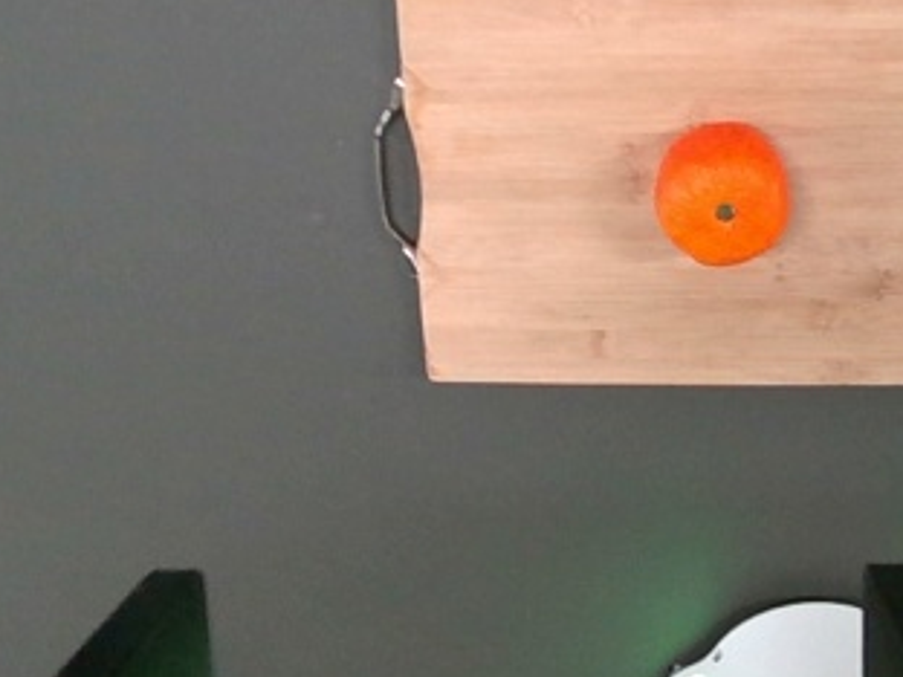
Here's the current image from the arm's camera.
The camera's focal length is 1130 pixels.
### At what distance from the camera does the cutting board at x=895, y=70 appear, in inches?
roughly 22.1 in

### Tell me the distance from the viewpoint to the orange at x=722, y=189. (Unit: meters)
roughly 0.530 m

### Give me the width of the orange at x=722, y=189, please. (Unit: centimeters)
roughly 6.4 cm

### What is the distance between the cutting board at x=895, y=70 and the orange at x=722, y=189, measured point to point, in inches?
roughly 4.4 in

